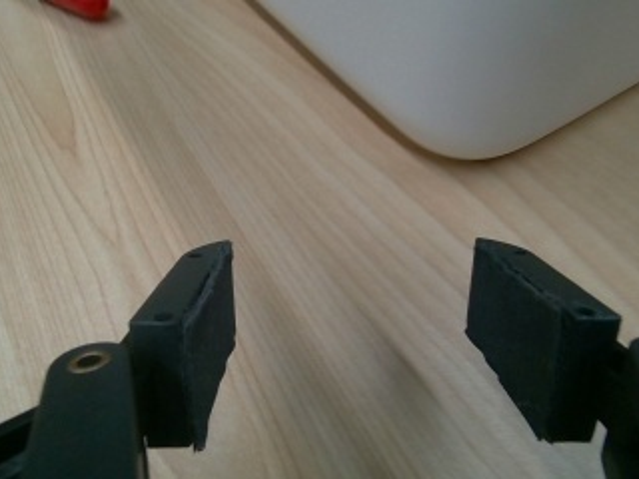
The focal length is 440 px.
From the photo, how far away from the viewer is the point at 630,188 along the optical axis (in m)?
0.160

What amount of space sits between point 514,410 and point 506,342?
0.051m

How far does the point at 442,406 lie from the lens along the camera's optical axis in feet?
0.387

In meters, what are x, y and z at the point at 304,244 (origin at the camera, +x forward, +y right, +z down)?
(0.146, -0.005, 0.002)

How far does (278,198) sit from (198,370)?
0.095 m

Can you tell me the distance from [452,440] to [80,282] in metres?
0.120

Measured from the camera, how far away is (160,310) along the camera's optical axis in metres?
0.064

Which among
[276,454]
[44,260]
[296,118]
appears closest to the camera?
[276,454]

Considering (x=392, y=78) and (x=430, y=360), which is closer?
(x=430, y=360)

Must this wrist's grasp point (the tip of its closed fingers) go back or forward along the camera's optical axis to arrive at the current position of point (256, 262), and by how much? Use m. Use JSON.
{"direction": "forward", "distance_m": 0.030}

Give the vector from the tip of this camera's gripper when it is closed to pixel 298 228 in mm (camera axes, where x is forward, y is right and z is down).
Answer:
(37, -15, -10)

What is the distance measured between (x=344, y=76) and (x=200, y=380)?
0.458 ft

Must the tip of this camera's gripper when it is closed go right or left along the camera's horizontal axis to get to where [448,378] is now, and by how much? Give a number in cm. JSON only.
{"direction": "right", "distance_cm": 2.8}

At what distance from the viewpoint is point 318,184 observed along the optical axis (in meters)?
0.160

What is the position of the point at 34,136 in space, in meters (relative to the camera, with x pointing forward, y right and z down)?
(0.171, -0.113, -0.041)

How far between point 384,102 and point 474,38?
0.043m

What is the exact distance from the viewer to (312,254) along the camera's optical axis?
0.144 metres

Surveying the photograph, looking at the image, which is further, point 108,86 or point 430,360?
point 108,86

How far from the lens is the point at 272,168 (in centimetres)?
16.3

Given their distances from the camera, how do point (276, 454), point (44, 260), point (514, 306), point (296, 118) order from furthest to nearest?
point (296, 118) > point (44, 260) > point (276, 454) > point (514, 306)

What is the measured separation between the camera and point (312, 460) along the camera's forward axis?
4.38 inches

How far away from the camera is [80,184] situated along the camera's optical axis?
15.9 cm

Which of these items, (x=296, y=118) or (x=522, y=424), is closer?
(x=522, y=424)

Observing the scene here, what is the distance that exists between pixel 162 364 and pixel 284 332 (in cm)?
7.0

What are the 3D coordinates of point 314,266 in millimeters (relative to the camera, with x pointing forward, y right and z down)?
(142, -2, 9)

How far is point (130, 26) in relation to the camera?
0.211 metres

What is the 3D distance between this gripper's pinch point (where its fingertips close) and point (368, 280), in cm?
2.9
